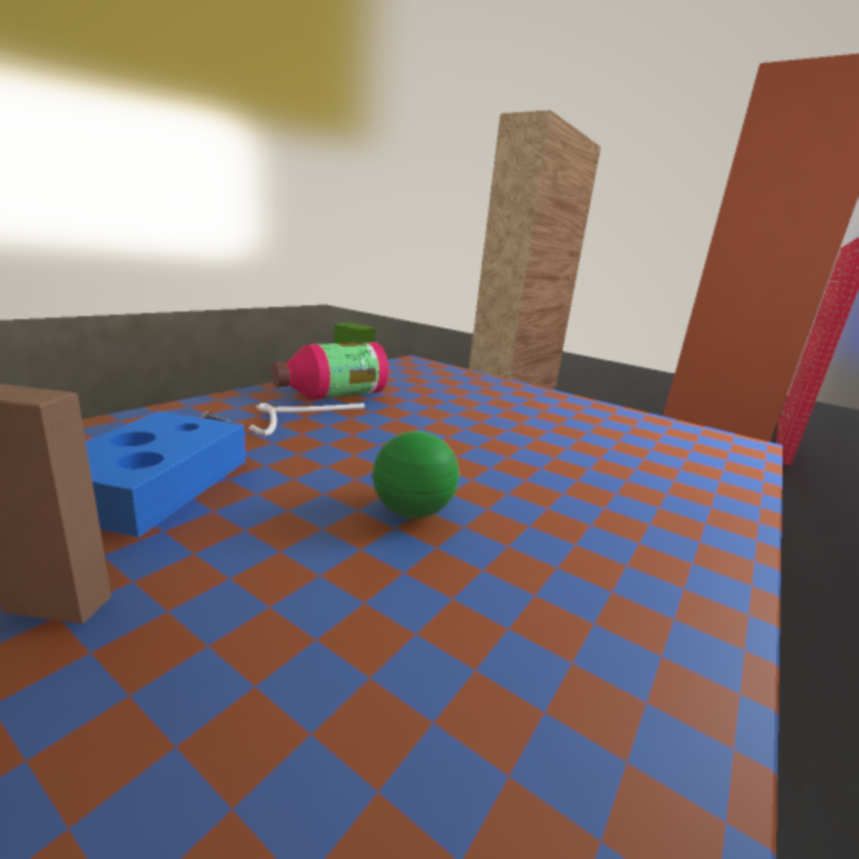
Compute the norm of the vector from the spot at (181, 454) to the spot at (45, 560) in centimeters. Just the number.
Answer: 13.4
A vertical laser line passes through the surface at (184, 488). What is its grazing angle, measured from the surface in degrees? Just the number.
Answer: 0
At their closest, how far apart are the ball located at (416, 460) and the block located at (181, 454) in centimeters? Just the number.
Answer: 13.2
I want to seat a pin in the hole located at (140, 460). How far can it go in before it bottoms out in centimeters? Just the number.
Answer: 1.1
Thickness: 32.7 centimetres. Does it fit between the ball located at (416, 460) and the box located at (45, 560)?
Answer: no
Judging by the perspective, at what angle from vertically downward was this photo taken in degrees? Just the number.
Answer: 70
